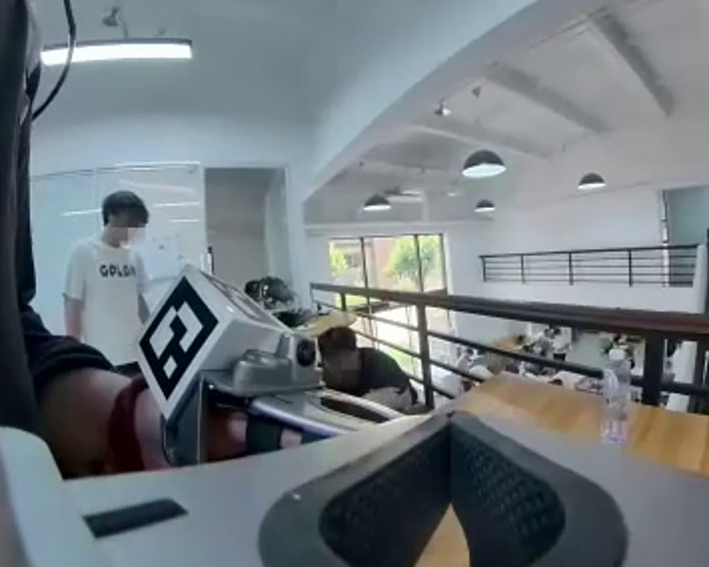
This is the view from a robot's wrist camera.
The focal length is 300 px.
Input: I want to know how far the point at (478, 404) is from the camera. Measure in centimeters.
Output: 89.1 cm.
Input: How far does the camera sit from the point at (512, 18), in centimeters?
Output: 80.8 cm.
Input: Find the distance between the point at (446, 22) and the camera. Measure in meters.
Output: 1.181 m.
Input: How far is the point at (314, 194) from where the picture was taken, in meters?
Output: 3.554 m.
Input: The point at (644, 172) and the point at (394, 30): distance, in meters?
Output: 5.061 m.
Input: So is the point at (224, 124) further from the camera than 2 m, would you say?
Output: Yes.
